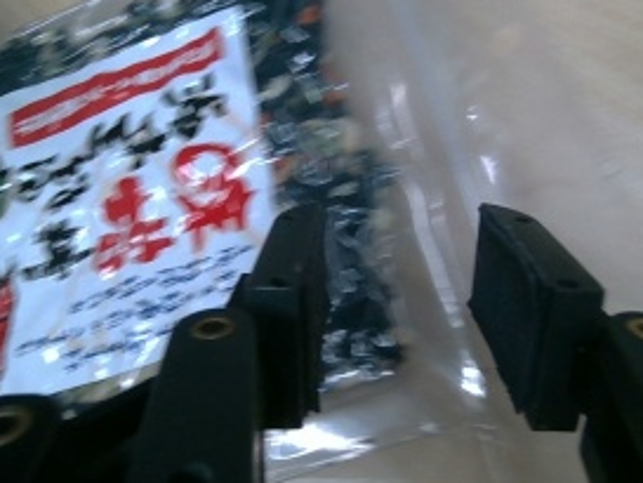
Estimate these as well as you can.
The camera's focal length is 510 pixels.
What is the depth value of the surface at (439,170)? (Unit: cm)
14.2 cm, roughly.

What is the depth value of the surface at (528,38)? (Unit: cm)
14.4 cm, roughly.

What is the depth value of the surface at (481,170)? (Unit: cm)
13.8 cm, roughly.

What is the depth value of the surface at (420,12)? (Unit: cm)
15.7 cm, roughly.

What is the depth value of the surface at (425,22)? (Unit: cm)
15.5 cm, roughly.

What is the depth value of the surface at (276,444)? (Unit: cm)
13.5 cm, roughly.

Is the surface at (484,69) nearer than 10 cm to the camera or not? Reply YES or NO.
NO

The surface at (425,22) from the surface at (484,69), distance? (Unit: cm)
It's about 2.5 cm.

